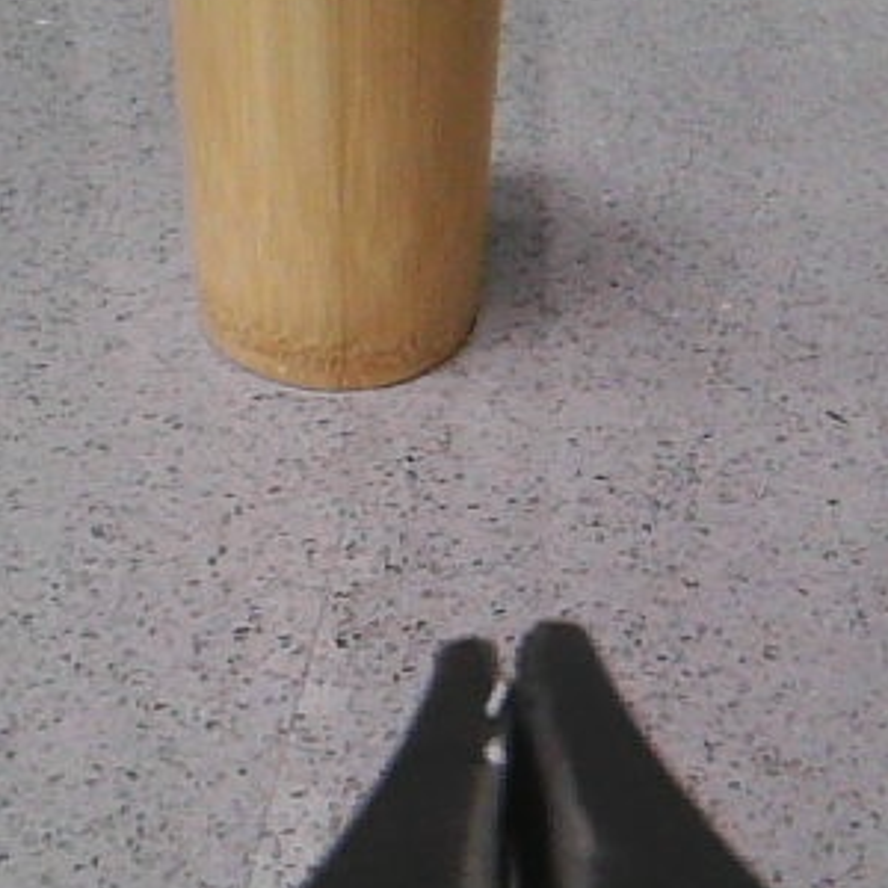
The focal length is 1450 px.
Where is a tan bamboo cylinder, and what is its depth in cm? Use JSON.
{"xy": [300, 187], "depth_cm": 34.6}
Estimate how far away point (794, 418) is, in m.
0.394
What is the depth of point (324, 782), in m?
0.294
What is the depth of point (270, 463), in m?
0.363
